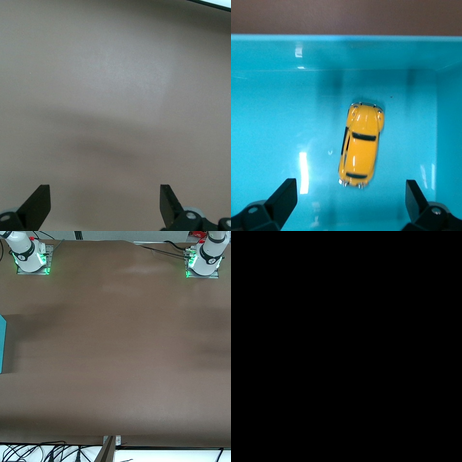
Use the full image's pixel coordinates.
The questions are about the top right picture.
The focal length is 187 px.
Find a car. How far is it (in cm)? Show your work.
Location: (361, 144)
Endpoints: (343, 142), (377, 148)
Apparent span = √((377 - 343)² + (148 - 142)²) = 35 px
True span ≈ 4.4 cm
Depth = focal length × true span / apparent span = 187 × 4.4 / 35 = 23.5 cm
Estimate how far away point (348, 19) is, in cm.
24.9
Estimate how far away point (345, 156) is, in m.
0.234
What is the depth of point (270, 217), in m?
0.110
